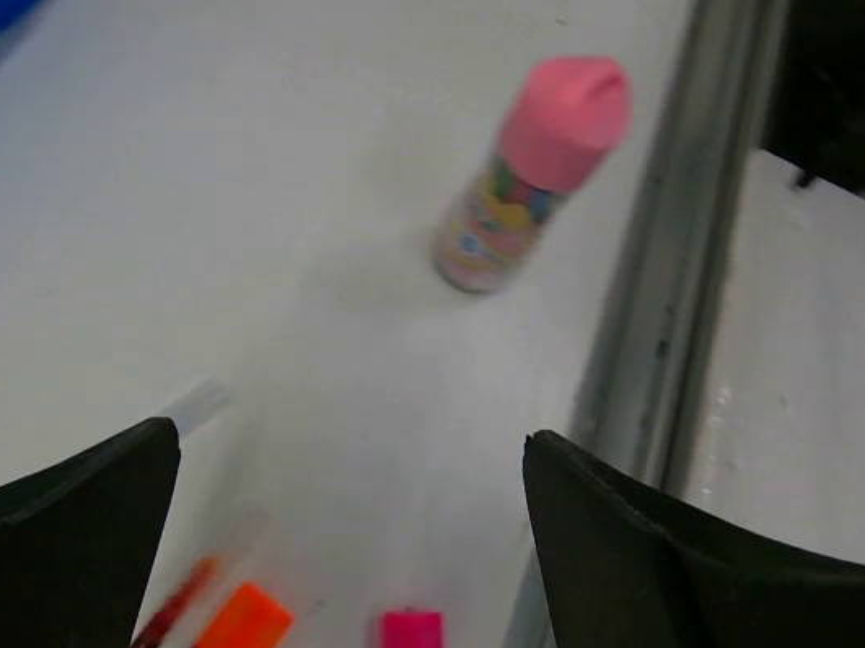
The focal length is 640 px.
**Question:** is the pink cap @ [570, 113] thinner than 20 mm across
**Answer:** Nope.

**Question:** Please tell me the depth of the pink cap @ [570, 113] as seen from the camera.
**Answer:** Somewhere near 23.1 cm.

